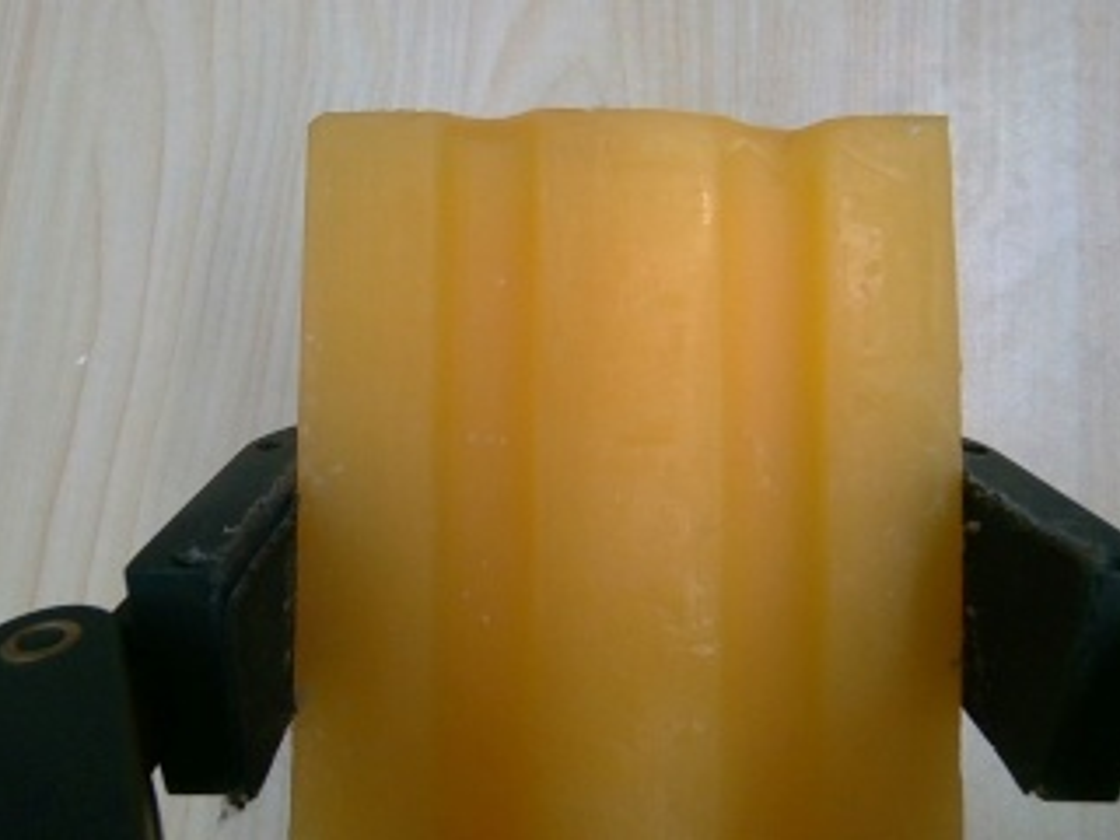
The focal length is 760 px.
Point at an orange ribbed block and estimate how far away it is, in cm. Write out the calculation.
Pixel: (624, 474)
Endpoints: (299, 474), (960, 474)
Size in pixels = 960 - 299 = 661 px
Real size ≈ 6.7 cm
Distance from the camera = focal length × real size / size in pixels = 760 × 6.7 / 661 = 7.7 cm
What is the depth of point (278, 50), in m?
0.219
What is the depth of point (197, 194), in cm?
21.6
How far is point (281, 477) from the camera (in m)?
0.080
